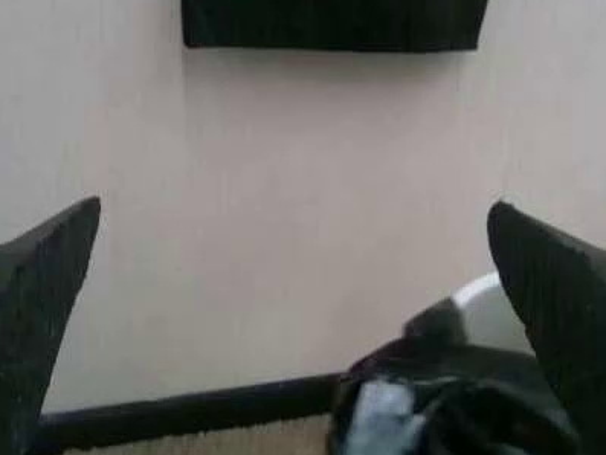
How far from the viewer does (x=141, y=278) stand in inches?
21.53

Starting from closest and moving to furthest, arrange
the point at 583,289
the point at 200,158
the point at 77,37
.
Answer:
the point at 583,289
the point at 77,37
the point at 200,158

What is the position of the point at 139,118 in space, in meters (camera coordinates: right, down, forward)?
(-0.159, -0.080, 0.470)

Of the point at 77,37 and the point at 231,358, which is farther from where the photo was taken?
the point at 231,358

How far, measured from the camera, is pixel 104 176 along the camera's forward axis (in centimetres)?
48.3

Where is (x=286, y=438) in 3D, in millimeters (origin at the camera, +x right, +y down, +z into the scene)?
(-23, 217, 683)

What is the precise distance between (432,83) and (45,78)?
0.397 metres

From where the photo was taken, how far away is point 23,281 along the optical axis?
0.291 feet

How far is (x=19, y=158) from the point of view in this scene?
1.470ft

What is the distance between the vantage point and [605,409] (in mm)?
94

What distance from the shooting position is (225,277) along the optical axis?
58.1 centimetres

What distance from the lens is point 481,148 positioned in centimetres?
61.5

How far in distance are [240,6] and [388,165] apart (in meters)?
0.235

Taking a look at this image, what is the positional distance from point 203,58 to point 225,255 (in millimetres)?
178

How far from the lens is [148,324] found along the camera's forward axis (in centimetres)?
57.6

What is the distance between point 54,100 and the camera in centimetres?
43.7

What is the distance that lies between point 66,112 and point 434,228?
444mm

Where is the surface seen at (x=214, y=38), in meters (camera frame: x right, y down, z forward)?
(-0.079, -0.127, 0.438)

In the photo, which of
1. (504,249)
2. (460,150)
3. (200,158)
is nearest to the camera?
(504,249)

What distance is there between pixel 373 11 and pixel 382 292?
29.3 cm

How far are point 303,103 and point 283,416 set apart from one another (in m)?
0.347

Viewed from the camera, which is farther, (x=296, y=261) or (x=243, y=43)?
(x=296, y=261)

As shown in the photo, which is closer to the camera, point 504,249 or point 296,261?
point 504,249
